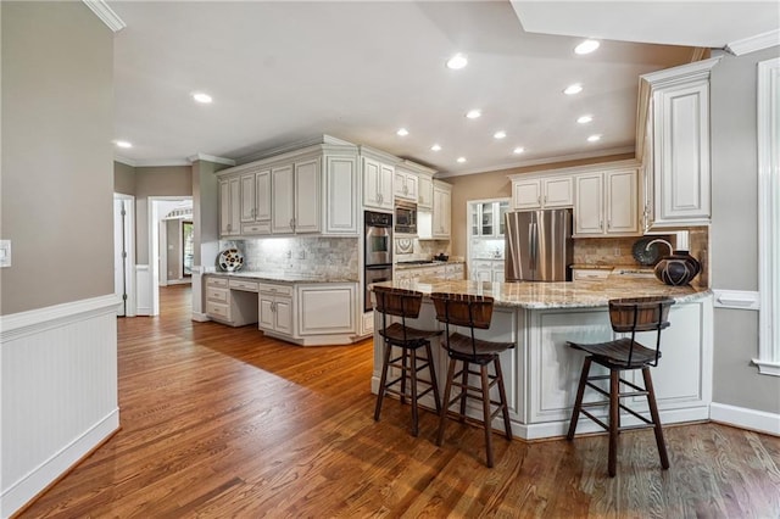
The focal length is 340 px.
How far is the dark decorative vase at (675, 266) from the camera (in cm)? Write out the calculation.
Edges: (654, 269), (702, 269)
Physical size ~ 37.1 cm
Size in the image = 702 - 654 = 48 px
Distance = focal length * physical size / size in the image = 340 * 37.1 / 48 = 262.8 cm
